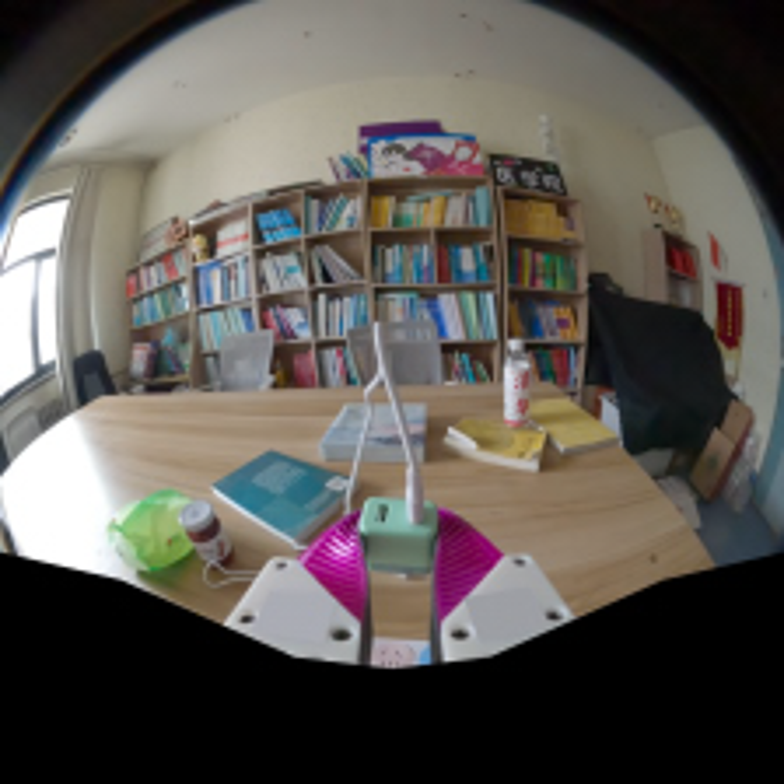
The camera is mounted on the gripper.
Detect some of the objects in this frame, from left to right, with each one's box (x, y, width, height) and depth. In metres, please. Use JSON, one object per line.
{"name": "wooden bookshelf", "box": [126, 238, 74, 150], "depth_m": 2.104}
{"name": "wooden bookshelf", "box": [178, 175, 410, 221], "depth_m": 1.806}
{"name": "teal book", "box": [214, 452, 132, 98], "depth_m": 0.472}
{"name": "gray mesh chair", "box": [217, 329, 56, 63], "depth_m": 1.920}
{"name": "gray mesh chair", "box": [346, 318, 98, 67], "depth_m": 1.576}
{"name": "yellow book", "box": [430, 196, 18, 32], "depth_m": 1.660}
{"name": "yellow book", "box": [444, 416, 102, 56], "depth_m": 0.598}
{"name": "wooden bookshelf", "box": [497, 186, 91, 216], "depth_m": 1.611}
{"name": "clear plastic bottle", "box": [504, 340, 28, 87], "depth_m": 0.622}
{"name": "yellow book", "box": [528, 399, 92, 56], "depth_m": 0.625}

